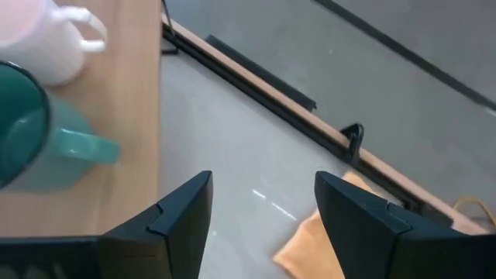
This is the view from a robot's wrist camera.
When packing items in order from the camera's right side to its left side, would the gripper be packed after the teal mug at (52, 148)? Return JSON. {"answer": "no"}
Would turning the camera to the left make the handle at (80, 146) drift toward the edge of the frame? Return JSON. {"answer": "no"}
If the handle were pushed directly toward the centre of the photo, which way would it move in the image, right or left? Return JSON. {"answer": "right"}
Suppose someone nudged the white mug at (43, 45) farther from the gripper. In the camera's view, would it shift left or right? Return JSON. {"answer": "left"}
